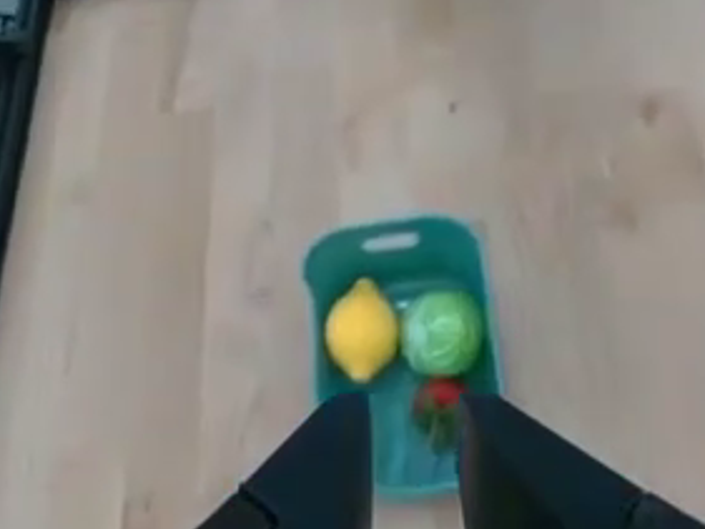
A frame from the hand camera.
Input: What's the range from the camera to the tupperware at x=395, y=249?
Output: 480 millimetres
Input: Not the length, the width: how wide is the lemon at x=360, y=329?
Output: 45 millimetres
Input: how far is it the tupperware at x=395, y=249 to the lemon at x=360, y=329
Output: 57 millimetres
